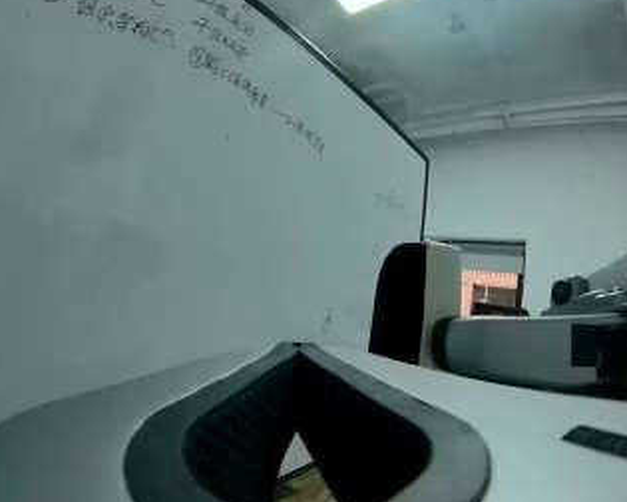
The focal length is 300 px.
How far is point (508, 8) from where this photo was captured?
4.505 ft

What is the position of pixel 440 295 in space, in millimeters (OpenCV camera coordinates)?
(60, 22, 140)

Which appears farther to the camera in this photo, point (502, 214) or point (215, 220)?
point (502, 214)

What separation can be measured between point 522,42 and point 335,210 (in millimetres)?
2193

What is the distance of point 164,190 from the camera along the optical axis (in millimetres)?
353

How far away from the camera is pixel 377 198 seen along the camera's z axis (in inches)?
29.99

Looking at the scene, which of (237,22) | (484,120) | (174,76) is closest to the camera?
(174,76)

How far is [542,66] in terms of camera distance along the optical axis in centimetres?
172.7

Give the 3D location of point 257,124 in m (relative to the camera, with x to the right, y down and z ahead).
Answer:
(-0.091, -0.205, 0.454)

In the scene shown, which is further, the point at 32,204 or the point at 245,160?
the point at 245,160

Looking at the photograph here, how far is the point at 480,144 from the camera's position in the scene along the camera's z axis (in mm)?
2661

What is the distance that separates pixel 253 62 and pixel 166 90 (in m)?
0.173

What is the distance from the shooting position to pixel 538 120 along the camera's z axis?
2.155m

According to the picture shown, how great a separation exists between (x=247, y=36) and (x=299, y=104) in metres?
0.158

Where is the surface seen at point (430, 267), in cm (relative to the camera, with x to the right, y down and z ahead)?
(5.6, 0.9, 14.0)

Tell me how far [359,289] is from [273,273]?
0.919 feet

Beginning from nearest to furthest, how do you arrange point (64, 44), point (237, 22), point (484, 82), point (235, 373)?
point (235, 373)
point (64, 44)
point (237, 22)
point (484, 82)

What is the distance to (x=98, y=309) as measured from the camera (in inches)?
12.08

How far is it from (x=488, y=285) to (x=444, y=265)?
3088 mm

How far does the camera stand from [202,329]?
16.43 inches

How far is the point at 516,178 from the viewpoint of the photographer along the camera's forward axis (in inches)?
96.60

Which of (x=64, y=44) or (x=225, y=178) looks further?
(x=225, y=178)

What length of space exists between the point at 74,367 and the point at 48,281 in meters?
0.106
